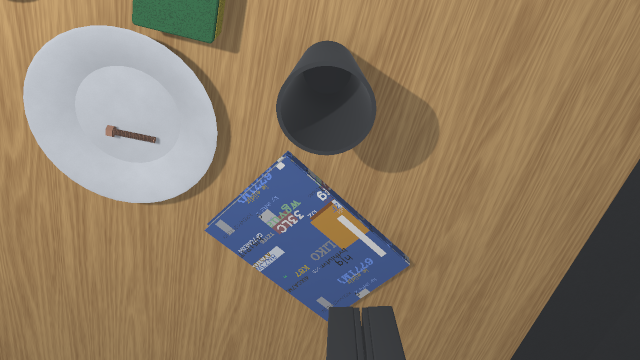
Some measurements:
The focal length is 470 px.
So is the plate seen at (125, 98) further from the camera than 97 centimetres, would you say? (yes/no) No.
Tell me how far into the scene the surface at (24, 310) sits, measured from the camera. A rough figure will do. 54 centimetres.
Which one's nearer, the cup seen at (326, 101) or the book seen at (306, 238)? The cup.
